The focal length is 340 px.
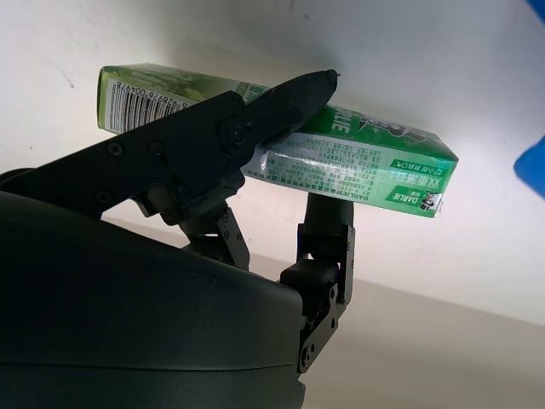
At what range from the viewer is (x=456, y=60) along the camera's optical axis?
0.143 m

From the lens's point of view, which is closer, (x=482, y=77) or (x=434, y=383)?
(x=482, y=77)

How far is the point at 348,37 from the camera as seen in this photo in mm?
141

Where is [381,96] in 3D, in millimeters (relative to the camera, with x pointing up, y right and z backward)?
(55, 51, -168)

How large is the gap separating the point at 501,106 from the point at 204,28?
0.146 meters

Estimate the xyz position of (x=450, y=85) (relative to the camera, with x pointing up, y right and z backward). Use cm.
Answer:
(5.6, 8.0, -15.5)

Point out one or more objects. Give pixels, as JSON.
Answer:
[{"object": "green toothpaste box", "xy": [341, 158]}]

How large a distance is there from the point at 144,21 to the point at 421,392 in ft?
2.527

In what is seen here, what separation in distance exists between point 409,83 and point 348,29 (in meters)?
0.041

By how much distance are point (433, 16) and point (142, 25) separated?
12.7 cm

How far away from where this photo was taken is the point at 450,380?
65.7 cm

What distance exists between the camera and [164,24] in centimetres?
15.3

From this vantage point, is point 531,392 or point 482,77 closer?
point 482,77

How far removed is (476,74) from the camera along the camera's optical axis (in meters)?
0.147

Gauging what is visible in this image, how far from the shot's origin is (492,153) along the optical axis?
195 mm

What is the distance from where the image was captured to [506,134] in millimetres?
178

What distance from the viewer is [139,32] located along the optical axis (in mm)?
159
